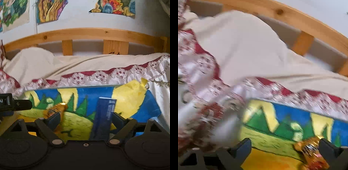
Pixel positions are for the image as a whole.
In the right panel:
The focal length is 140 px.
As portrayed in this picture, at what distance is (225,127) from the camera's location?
0.19m

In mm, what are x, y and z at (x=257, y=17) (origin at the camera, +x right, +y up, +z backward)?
(-23, 207, -383)

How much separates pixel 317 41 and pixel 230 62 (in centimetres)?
27.6

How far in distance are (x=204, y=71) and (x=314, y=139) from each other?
0.772 feet

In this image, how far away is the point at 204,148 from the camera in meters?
0.16

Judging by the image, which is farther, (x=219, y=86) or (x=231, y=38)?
(x=231, y=38)

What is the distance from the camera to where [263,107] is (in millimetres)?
235

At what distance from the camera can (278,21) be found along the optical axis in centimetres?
38.2

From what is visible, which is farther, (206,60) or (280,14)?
(280,14)

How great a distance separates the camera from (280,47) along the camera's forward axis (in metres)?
0.35

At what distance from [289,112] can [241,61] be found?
0.16 metres

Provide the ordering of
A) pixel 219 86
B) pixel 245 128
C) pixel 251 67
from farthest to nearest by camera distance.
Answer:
pixel 251 67
pixel 219 86
pixel 245 128

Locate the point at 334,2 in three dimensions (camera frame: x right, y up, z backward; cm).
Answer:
(22.4, 29.7, -36.7)

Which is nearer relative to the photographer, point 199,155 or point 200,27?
point 199,155

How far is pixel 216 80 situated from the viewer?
271mm

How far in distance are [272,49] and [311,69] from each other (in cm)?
11.7

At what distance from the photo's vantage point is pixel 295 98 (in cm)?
28.2

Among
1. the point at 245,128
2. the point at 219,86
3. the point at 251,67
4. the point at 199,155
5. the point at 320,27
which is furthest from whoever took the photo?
the point at 320,27

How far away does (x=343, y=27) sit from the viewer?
401mm

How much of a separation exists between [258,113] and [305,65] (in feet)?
0.68

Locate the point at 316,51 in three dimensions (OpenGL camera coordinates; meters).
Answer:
(0.170, 0.114, -0.417)

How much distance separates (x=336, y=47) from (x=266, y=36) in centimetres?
22.3

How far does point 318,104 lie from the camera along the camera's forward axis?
28.1cm
